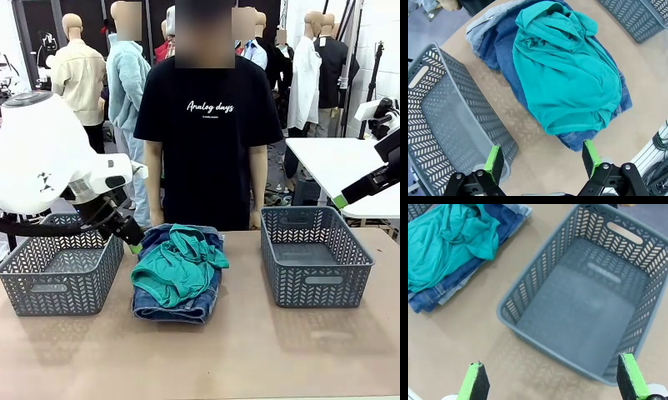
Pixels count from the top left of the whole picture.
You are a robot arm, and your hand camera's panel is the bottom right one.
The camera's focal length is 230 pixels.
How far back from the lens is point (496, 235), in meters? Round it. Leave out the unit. 0.48
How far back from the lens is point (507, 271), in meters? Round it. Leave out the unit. 0.52
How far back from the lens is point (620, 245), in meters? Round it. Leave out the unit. 0.49
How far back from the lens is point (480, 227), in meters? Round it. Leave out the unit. 0.46
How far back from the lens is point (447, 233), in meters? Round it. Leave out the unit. 0.44
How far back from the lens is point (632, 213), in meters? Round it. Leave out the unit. 1.70
